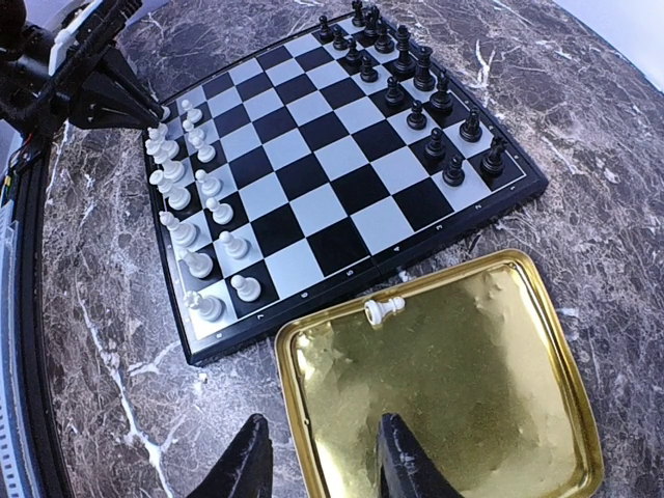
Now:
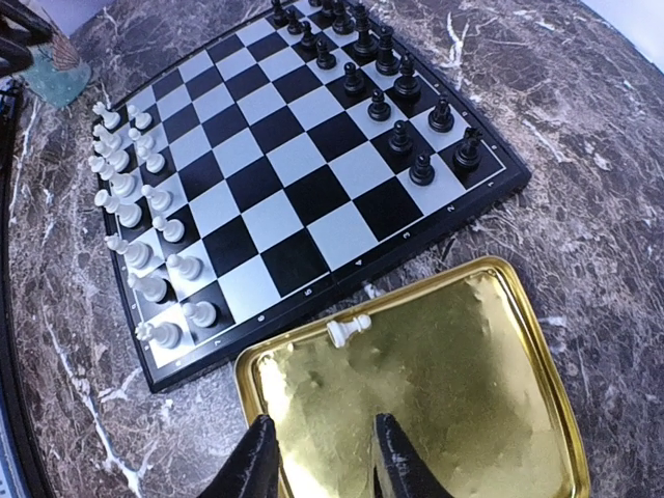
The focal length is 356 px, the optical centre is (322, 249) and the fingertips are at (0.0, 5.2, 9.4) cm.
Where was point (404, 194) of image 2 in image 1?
[437, 192]
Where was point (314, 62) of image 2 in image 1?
[358, 76]
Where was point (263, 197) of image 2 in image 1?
[310, 189]
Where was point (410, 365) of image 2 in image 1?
[438, 345]
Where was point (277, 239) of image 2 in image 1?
[322, 225]
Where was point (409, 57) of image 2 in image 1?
[445, 75]
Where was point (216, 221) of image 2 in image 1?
[265, 207]
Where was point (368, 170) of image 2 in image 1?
[406, 171]
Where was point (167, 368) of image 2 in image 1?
[207, 340]
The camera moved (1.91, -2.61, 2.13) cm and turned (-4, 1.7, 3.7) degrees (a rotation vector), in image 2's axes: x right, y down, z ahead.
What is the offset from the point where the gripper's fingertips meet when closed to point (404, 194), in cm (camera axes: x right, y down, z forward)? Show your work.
Same point in image 1: (437, 192)
Lens distortion: small
Without the rotation = (437, 192) rotated by (4, -1.7, -3.7) degrees = (422, 160)
Disparity in y = 160 − 194 = -34 px
Pixels from centre = 160 − 249 = -89 px
Depth = (focal length × move down − pixels from centre × move ahead) ÷ disparity = (356 × (-2.61) − (-89) × 2.13) ÷ (-34) = (-929.16 − (-189.57)) ÷ (-34) = -739.59 ÷ (-34) = 21.8 cm
Right of the camera ≈ 5.1 cm
Down from the camera ≈ -3.5 cm
Offset = (right, down, depth) − fingertips = (5.1, -3.5, 21.8) − (0.0, 5.2, 9.4) = (5.1, -8.7, 12.4) cm
Between the fingers? no
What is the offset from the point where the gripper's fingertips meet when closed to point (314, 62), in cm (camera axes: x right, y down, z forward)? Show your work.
Same point in image 1: (358, 76)
Lens distortion: too large to triangulate
Depth ≈ 25.6 cm
Right of the camera ≈ -0.6 cm
Down from the camera ≈ -14.8 cm
Offset = (right, down, depth) − fingertips = (-0.6, -14.8, 25.6) − (0.0, 5.2, 9.4) = (-0.6, -20.0, 16.2) cm
Between the fingers? no
